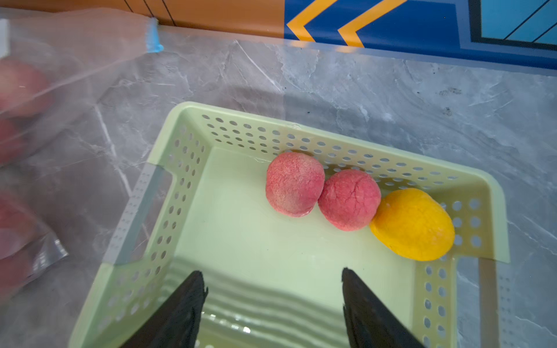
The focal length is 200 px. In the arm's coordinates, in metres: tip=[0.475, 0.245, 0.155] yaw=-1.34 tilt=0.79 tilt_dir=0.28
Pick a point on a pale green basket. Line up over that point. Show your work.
Pale green basket: pixel (162, 168)
Where the gripper would land: (278, 258)
Gap right in the image: about -0.108 m
Gap up in the image: about 0.077 m
Image right, in the arm's axes = (cos(yaw), sin(yaw)) = (cos(-1.34), sin(-1.34)) = (0.229, -0.973)
Image up, in the arm's axes = (-sin(yaw), cos(yaw)) = (0.973, 0.229)
Move = gap right * image right + gap up * image up = -0.108 * (0.229, -0.973) + 0.077 * (0.973, 0.229) = (0.050, 0.123) m
New position = tip + move = (0.475, 0.245) + (0.050, 0.123) = (0.525, 0.368) m
Length of the move = sqrt(0.050^2 + 0.123^2) = 0.133 m
Lined up before moving (within 0.02 m)? 0.133 >= 0.02, so no
